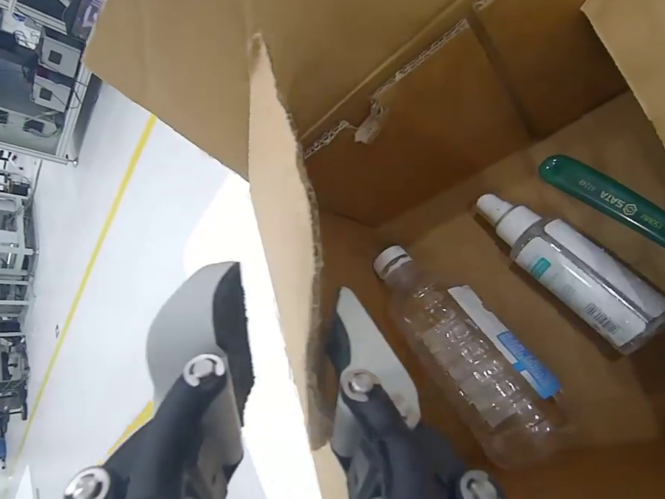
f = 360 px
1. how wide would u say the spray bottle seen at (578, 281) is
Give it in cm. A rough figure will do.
4 cm
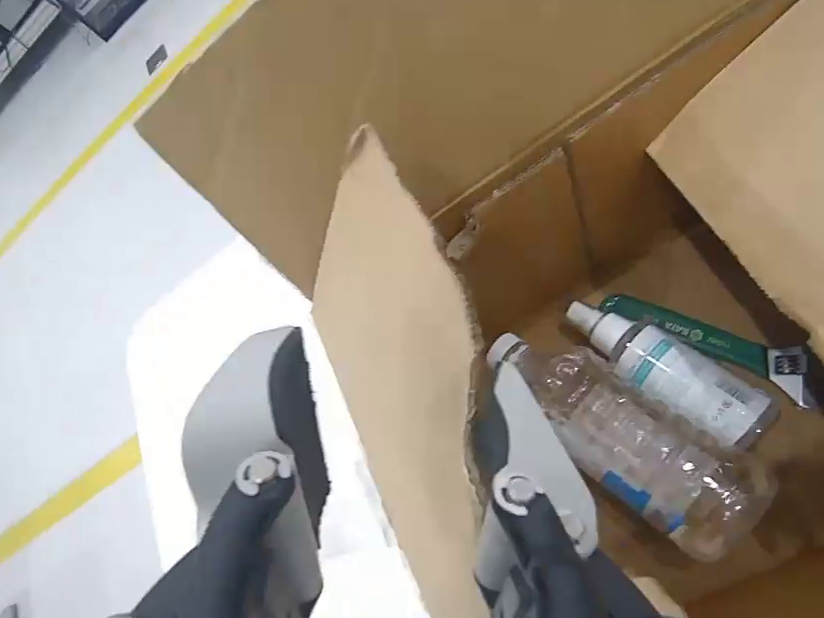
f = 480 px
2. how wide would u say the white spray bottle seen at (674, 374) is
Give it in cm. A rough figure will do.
4 cm
